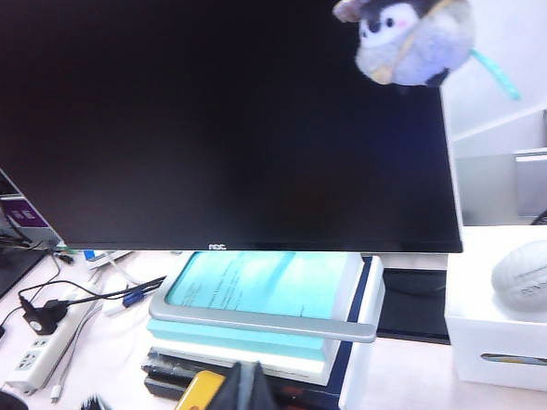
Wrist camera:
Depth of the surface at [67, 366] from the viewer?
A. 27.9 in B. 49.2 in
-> A.
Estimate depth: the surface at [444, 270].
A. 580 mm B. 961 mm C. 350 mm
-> A.
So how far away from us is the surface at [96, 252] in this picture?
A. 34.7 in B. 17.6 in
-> A.
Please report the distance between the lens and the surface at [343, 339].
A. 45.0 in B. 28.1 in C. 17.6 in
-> C.
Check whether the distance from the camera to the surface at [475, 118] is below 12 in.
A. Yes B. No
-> B.
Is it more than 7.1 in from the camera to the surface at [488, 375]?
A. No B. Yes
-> B.
